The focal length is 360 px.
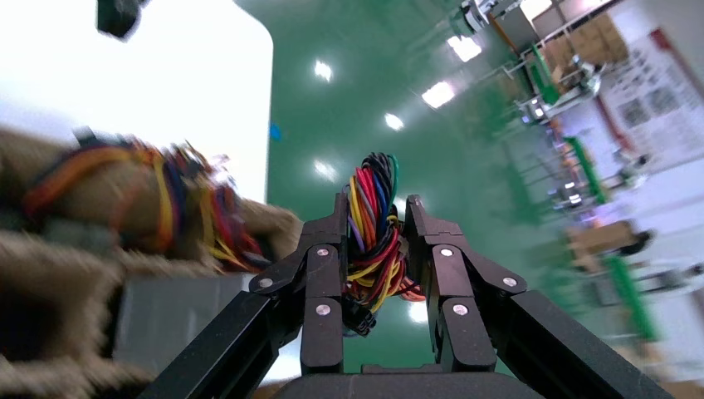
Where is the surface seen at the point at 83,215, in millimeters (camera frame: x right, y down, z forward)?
(-270, 12, 358)

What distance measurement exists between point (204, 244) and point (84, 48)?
1.506ft

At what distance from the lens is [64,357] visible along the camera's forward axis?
0.29m

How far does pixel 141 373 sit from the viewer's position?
0.30 metres

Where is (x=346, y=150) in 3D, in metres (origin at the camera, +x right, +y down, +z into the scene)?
(-0.042, -0.291, 2.003)

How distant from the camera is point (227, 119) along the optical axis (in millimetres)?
748

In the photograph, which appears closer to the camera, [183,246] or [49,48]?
[183,246]

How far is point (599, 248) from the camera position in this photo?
3.72 m

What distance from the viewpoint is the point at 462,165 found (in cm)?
299.9

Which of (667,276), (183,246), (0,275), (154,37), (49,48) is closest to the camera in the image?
(0,275)

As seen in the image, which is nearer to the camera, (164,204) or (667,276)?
(164,204)

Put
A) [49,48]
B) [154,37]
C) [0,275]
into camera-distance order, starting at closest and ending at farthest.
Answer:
[0,275] < [49,48] < [154,37]

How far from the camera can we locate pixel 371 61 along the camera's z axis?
8.406 ft

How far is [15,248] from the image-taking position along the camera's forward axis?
0.27 m

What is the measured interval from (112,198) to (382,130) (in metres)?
2.08

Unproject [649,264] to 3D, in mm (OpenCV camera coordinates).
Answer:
(3012, 622, 3653)

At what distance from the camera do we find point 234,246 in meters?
0.40

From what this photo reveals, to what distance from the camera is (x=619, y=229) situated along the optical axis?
143.43 inches

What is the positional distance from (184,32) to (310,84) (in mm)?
1283

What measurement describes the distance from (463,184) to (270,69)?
2.26 meters

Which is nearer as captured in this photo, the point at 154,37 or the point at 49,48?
the point at 49,48

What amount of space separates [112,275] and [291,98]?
1653 millimetres

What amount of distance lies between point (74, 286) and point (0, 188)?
10.8 centimetres
